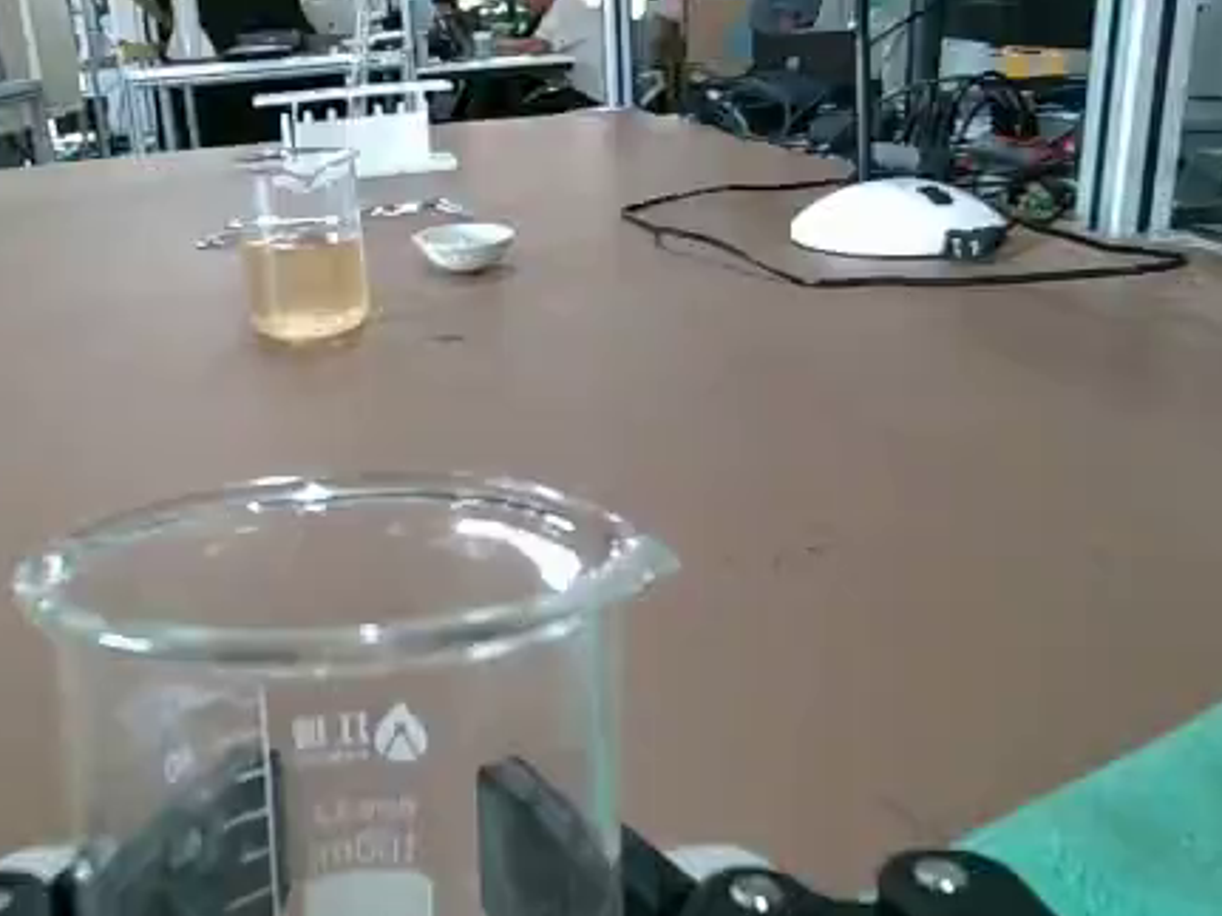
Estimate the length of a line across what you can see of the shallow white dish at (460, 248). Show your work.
Real size ≈ 5.9 cm
Opposite edges: (421, 248), (508, 248)
Size in the image = 508 − 421 = 87 px
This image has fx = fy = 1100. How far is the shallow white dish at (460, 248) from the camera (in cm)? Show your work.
Distance from the camera = focal length × real size / size in the image = 1100 × 5.9 / 87 = 74.6 cm
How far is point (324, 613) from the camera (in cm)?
13.5
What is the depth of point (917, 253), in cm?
70.3
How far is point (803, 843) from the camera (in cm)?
22.9
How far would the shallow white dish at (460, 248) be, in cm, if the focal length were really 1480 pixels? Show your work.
Distance from the camera = focal length × real size / size in the image = 1480 × 5.9 / 87 = 100.4 cm
